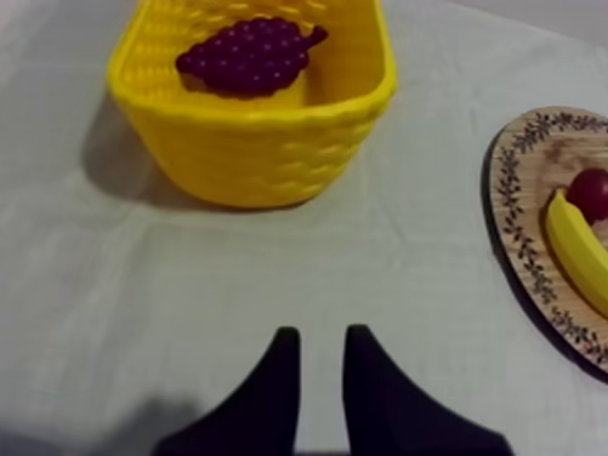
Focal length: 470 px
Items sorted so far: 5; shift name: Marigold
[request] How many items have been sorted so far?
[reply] 5 items
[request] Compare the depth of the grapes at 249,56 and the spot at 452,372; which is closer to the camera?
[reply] spot at 452,372
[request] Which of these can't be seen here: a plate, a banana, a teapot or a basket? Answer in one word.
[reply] Teapot
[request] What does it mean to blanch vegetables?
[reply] Boil briefly, then cool quickly
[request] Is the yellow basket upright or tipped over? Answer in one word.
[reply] Upright
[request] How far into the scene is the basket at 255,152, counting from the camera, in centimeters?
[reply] 27.9
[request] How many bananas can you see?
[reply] There is one banana.
